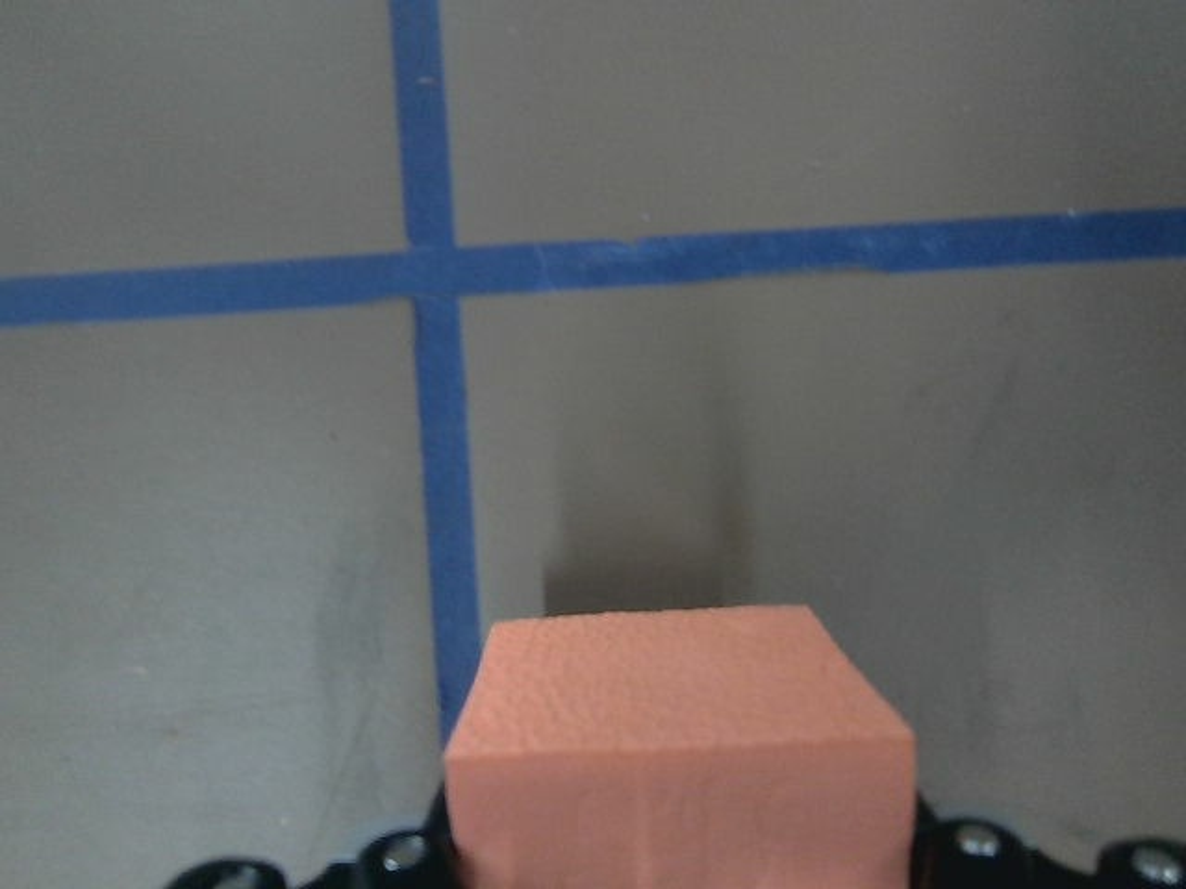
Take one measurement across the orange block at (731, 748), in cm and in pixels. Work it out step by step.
Real size ≈ 5.8 cm
Opposite edges: (447, 748), (912, 748)
Size in pixels = 912 - 447 = 465 px
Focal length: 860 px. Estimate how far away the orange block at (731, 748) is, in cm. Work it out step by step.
Depth = focal length × real size / size in pixels = 860 × 5.8 / 465 = 10.7 cm
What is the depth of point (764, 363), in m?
0.176
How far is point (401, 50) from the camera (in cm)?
17.3
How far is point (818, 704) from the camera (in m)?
0.116
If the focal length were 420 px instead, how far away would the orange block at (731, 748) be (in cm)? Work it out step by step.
Depth = focal length × real size / size in pixels = 420 × 5.8 / 465 = 5.2 cm
